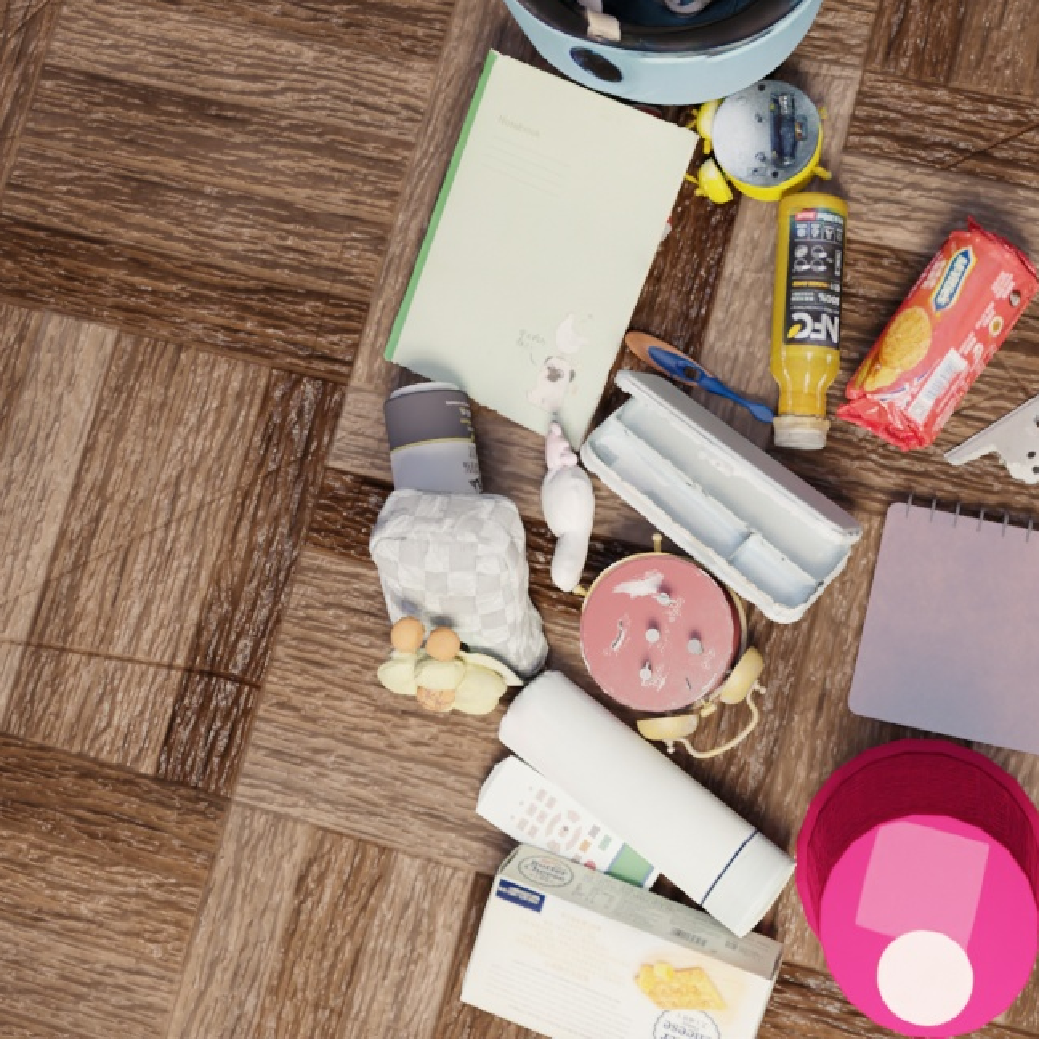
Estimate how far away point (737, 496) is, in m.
1.00
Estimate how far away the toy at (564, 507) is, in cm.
109.1
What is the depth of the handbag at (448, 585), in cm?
103.9
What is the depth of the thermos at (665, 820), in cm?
105.3
